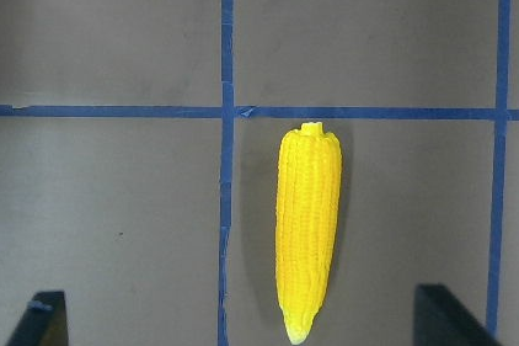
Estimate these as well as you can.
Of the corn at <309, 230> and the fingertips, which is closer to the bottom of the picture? The fingertips.
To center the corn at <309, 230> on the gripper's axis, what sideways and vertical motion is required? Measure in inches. Right: 3.1 inches, then down: 3.2 inches.
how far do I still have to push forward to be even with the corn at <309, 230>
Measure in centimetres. 29.2 centimetres.
